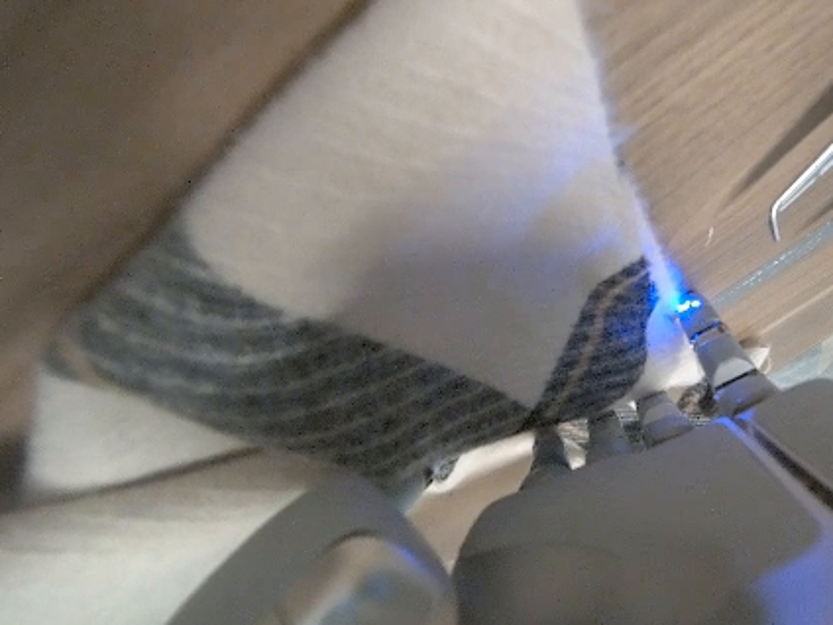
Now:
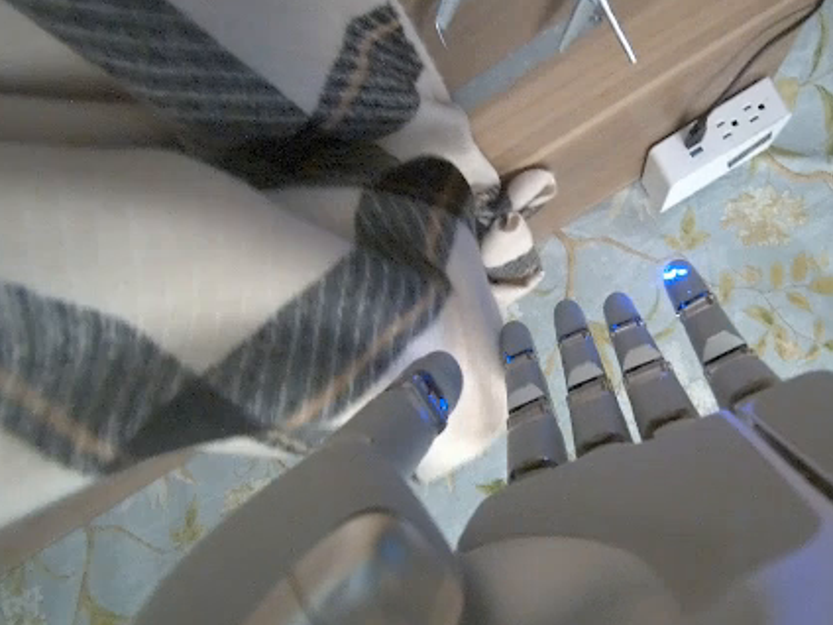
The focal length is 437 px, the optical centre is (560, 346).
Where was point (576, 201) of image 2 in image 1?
[785, 355]
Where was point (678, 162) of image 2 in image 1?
out of view
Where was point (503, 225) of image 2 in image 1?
hidden
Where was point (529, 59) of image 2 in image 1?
[820, 236]
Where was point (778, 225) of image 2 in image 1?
out of view
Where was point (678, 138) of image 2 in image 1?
out of view
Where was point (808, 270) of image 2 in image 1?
out of view
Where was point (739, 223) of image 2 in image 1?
out of view
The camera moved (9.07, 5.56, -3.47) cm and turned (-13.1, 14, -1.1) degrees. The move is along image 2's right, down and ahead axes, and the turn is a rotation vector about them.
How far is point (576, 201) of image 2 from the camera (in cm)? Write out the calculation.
Same point in image 1: (785, 355)
Lens distortion: small, but non-square pixels can throw off triangulation
Depth ~ 47.2 cm
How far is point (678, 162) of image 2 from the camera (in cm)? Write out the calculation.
Same point in image 1: out of view, so can't triangulate
Depth ~ 43.8 cm
